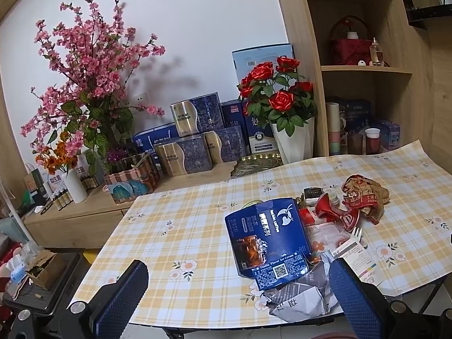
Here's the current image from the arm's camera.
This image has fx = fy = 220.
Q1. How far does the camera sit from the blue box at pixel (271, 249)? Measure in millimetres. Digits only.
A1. 427

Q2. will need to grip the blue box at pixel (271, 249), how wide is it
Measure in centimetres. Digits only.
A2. 14.0

